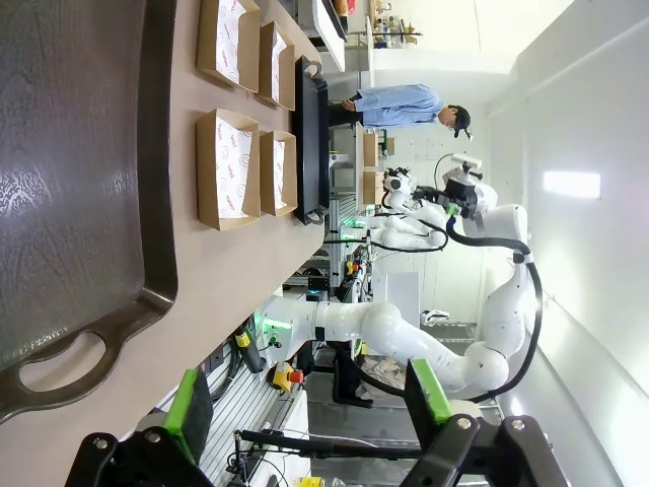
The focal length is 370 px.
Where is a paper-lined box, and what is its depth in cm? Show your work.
Position in the image: (226, 161)
Edges: (227, 110), (228, 229)
Span in the image = √((228 − 227)² + (229 − 110)²) = 119 px
True span ≈ 15.7 cm
Distance = focal length × true span / span in the image = 370 × 15.7 / 119 = 48.8 cm
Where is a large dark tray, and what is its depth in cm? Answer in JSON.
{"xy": [309, 116], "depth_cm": 85.4}
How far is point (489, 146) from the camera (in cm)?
455.8
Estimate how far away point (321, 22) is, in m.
1.165
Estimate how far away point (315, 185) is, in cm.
95.1
